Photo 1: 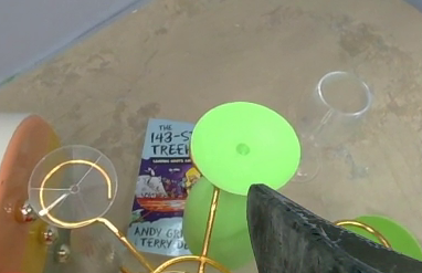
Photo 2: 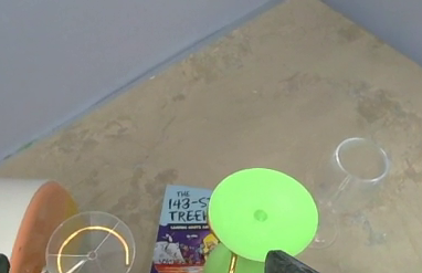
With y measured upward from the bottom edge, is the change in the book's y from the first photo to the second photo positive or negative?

negative

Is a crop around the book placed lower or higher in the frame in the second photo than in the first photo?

lower

